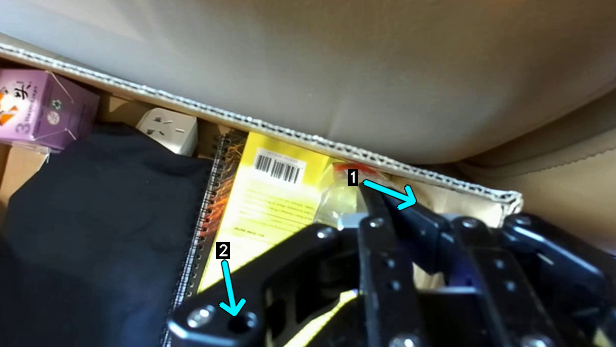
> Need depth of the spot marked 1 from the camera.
5.8 inches
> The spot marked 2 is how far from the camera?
3.4 inches
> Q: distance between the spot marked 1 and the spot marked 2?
3.5 inches
